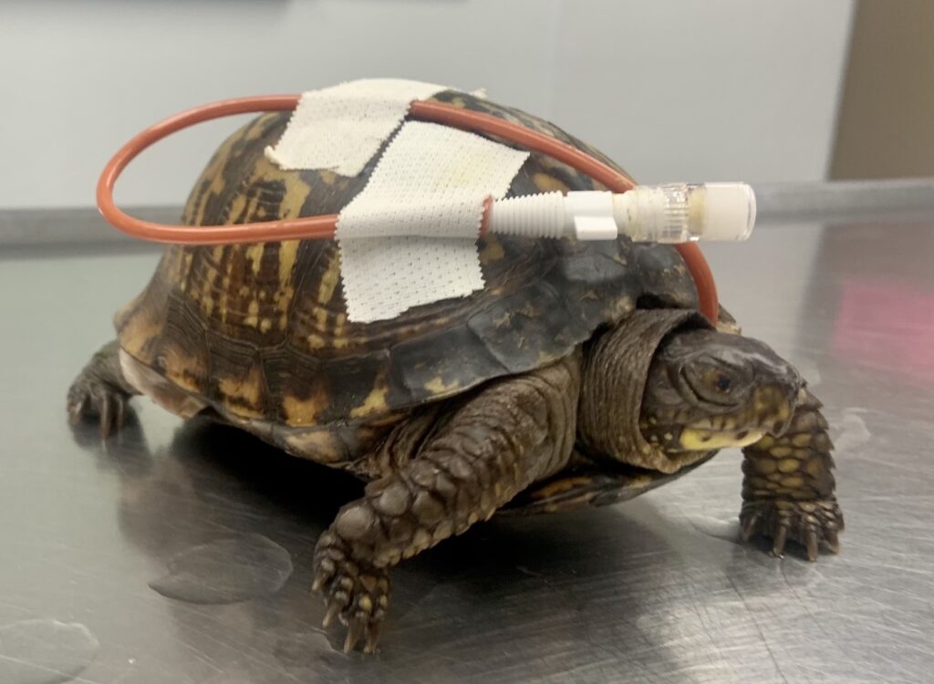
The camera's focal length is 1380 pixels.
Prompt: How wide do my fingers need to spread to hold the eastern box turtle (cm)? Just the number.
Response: 11.5

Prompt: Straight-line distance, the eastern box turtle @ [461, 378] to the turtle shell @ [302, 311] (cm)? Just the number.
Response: 4.3

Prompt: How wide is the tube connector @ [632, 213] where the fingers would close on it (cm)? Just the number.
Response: 1.0

